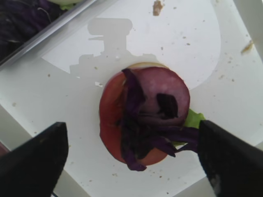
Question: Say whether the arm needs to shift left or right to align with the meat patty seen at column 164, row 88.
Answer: Right.

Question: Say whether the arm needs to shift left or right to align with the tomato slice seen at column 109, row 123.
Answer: Left.

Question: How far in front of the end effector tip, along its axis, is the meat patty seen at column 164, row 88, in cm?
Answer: 4.7 centimeters.

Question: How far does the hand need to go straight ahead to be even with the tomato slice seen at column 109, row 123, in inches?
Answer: 2.0 inches.

